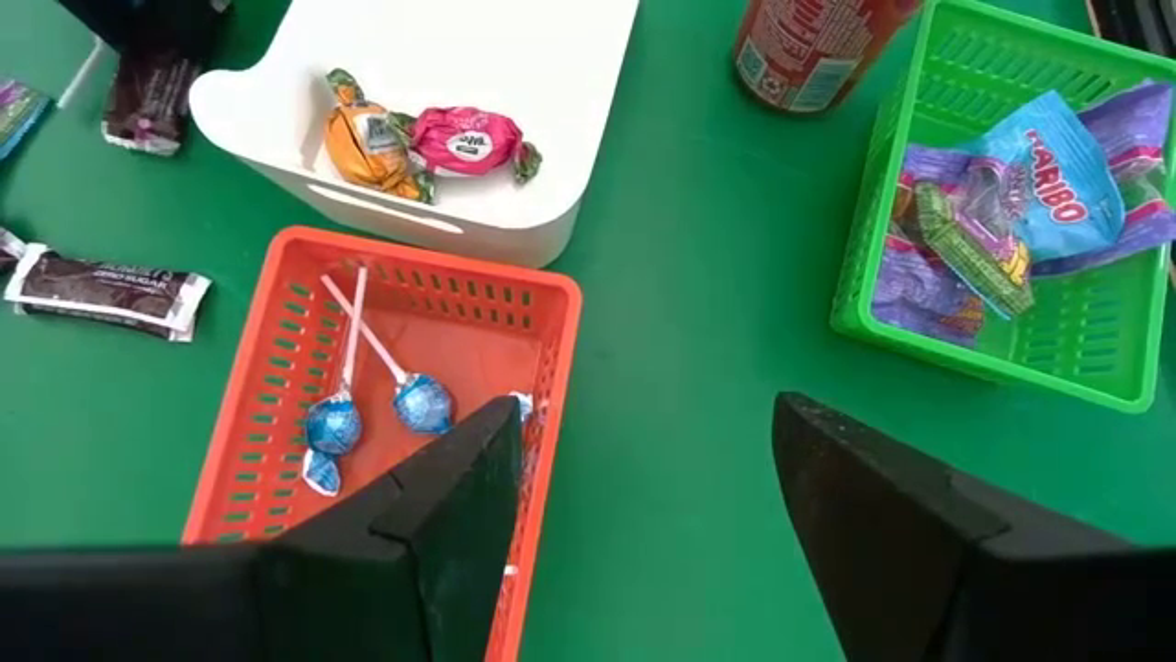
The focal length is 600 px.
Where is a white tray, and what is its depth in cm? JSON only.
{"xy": [460, 74], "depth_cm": 28.6}
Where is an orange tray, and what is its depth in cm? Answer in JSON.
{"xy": [276, 398], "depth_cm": 22.6}
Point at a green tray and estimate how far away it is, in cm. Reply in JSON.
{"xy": [1029, 203], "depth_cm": 24.5}
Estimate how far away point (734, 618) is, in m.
0.250
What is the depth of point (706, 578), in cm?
25.3
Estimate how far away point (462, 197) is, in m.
0.268
